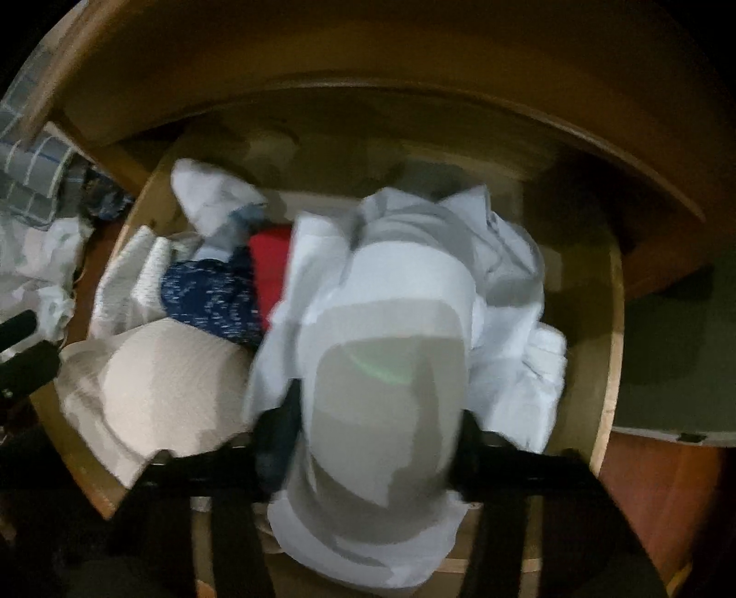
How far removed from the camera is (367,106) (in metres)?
0.184

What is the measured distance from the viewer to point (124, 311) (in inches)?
5.65

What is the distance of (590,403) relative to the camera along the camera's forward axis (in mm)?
111

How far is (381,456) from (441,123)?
0.232 meters

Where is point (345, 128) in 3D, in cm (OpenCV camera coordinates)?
(-1.9, -16.7, 21.7)

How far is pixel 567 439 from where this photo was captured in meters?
0.120

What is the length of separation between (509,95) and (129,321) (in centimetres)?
24.0

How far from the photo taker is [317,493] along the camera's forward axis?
8.5cm

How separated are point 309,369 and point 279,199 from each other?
0.604 feet

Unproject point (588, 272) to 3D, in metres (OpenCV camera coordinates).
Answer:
(0.144, -0.027, 0.143)

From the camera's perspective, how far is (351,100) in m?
0.180

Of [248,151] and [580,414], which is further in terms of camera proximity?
[248,151]

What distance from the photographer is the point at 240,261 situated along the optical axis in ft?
0.518

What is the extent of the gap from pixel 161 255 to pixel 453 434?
0.671 ft

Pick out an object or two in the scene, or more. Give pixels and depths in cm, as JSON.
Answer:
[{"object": "bunched pale garment", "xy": [382, 350], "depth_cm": 9.2}]

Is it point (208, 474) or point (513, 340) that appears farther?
point (513, 340)

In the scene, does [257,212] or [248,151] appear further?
[248,151]

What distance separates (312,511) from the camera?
0.085 metres
